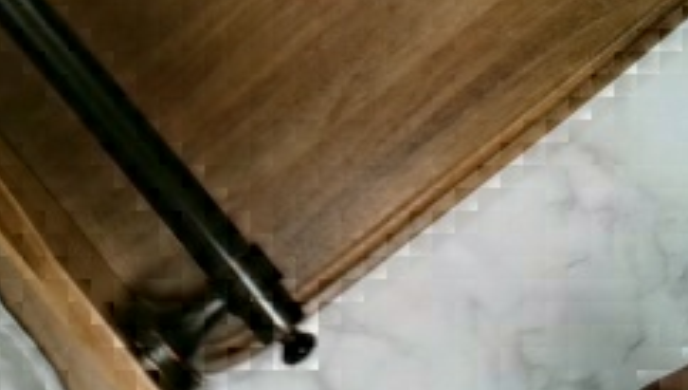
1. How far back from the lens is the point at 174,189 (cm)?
34.7 centimetres
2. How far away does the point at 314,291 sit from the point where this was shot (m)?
0.422 metres
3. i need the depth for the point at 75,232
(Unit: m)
0.396 metres
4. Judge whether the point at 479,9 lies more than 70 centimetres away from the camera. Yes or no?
No
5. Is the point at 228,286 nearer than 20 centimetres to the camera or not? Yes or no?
No
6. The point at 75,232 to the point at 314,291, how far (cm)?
11.6 centimetres
